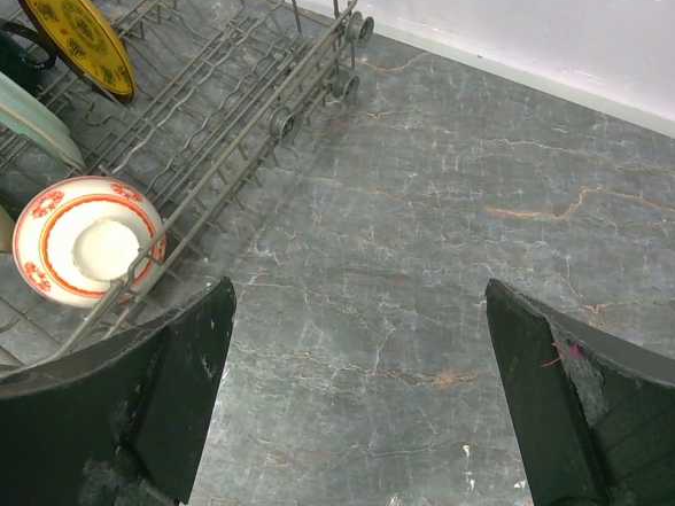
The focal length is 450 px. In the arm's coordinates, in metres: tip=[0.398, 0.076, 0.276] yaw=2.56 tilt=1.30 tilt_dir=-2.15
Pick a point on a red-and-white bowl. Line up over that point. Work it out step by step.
Red-and-white bowl: pixel (83, 231)
Spot straight below the gripper: (363, 382)
Offset right in the image: about -0.211 m
Offset up in the image: about 0.101 m
Image right, in the arm's axes = (cos(yaw), sin(yaw)) = (cos(2.56), sin(2.56)) = (-0.836, 0.549)
Image up, in the arm's axes = (-sin(yaw), cos(yaw)) = (-0.549, -0.836)
Move = offset right * image right + offset up * image up = -0.211 * (-0.836, 0.549) + 0.101 * (-0.549, -0.836) = (0.121, -0.200) m
Target = tip + move = (0.398, 0.076) + (0.121, -0.200) = (0.519, -0.124) m
Distance to move = sqrt(0.121^2 + (-0.200)^2) = 0.234 m
Lined up before moving (within 0.02 m)? 0.234 >= 0.02, so no
